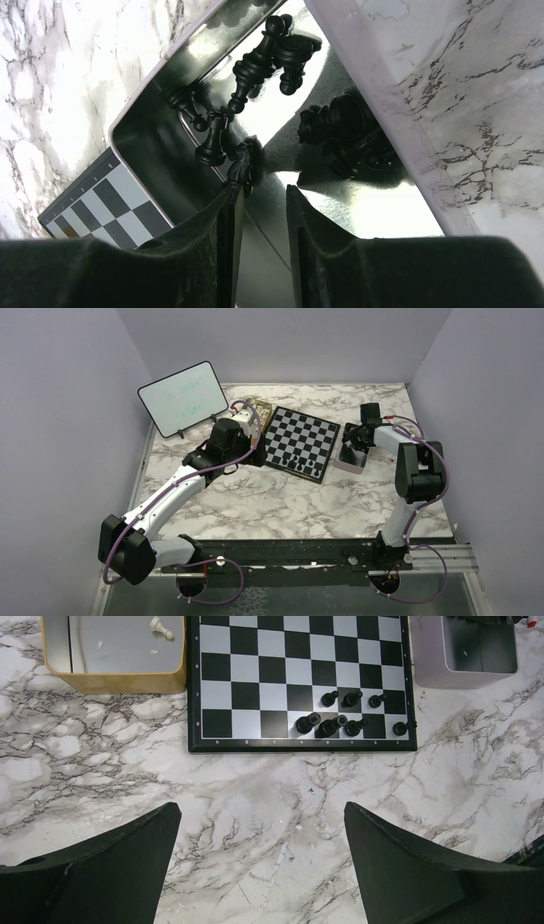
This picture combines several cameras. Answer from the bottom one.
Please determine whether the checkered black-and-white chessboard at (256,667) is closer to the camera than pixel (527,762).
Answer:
Yep.
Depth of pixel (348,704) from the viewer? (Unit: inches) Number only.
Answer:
13.1
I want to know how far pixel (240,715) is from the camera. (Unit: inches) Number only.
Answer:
12.1
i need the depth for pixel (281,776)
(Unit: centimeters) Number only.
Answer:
33.0
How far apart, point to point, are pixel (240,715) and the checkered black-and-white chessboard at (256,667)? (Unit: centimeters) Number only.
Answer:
5.9
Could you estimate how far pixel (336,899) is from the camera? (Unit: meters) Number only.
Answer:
0.335
